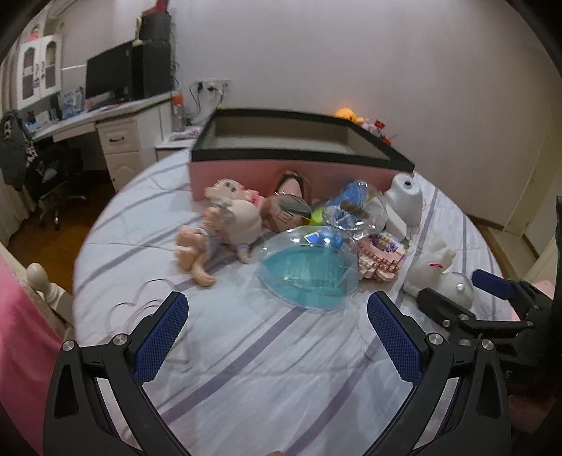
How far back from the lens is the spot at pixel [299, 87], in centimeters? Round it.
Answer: 116 centimeters
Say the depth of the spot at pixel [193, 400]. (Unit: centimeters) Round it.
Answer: 9 centimeters
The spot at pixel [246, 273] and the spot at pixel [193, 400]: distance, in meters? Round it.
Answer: 0.10 meters
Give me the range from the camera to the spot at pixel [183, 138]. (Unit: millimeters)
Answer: 1139 millimeters
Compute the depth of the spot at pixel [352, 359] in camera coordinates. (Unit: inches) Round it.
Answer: 4 inches
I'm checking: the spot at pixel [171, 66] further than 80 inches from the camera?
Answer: no
